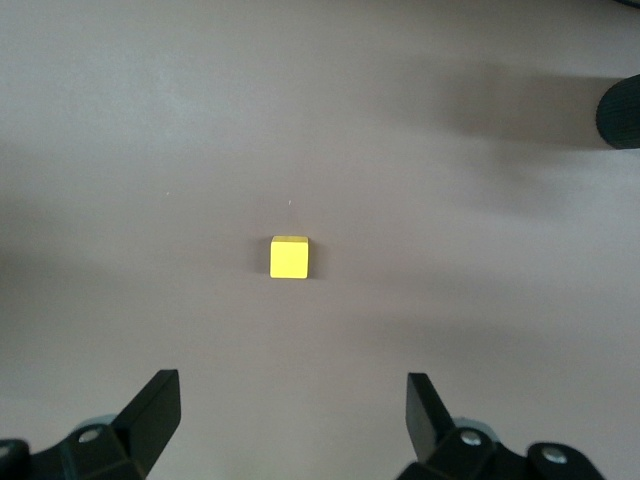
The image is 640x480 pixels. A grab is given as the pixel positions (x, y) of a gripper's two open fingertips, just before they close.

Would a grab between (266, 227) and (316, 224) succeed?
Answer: No

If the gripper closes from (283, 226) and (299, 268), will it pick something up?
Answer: No

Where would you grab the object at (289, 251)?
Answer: [[266, 254], [315, 255]]

